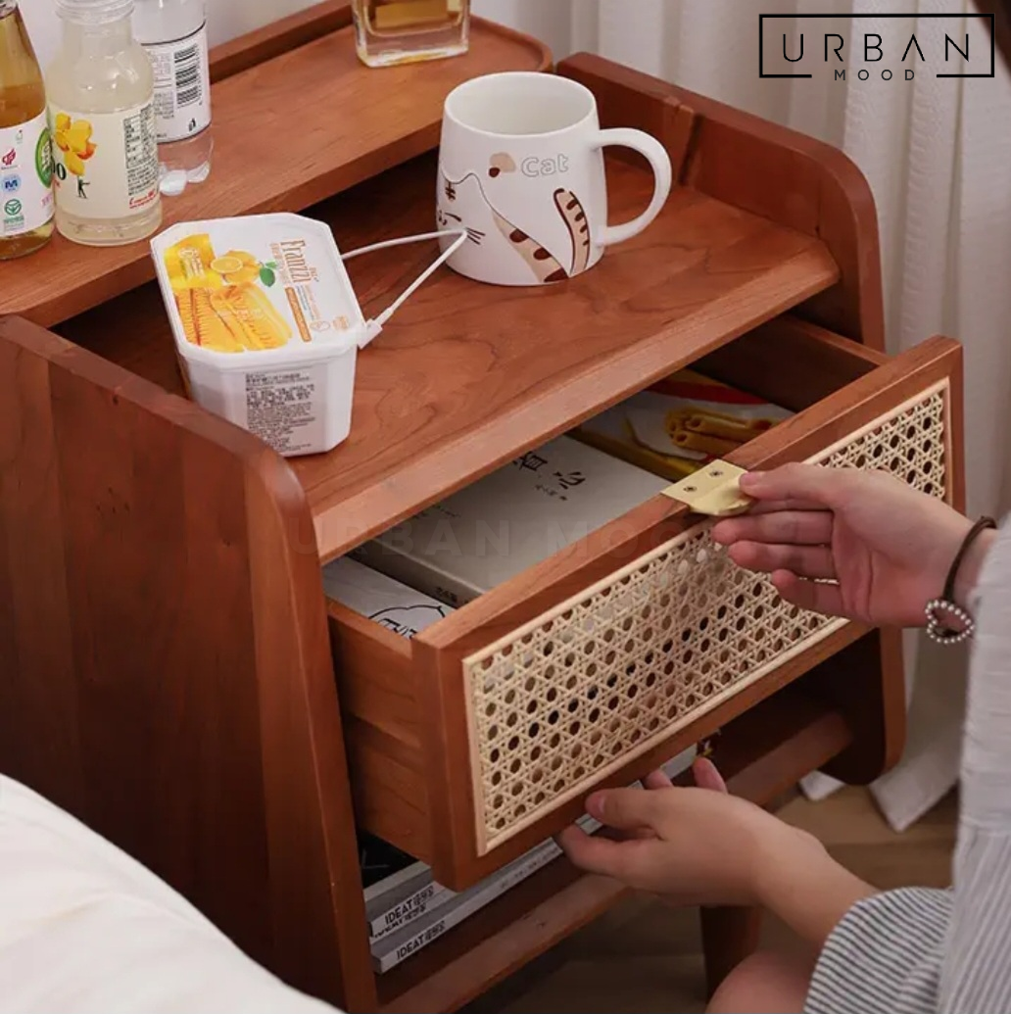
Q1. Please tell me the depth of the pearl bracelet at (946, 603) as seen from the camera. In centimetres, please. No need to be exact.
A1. 142 centimetres

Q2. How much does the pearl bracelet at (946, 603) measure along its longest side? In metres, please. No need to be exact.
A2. 0.07 metres

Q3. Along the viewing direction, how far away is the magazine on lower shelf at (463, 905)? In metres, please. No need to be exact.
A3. 1.54 metres

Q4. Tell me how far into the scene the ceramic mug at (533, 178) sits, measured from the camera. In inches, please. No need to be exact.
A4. 59 inches

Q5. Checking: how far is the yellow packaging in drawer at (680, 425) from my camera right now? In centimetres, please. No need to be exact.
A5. 159 centimetres

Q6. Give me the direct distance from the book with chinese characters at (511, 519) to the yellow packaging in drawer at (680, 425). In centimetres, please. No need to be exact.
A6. 14 centimetres

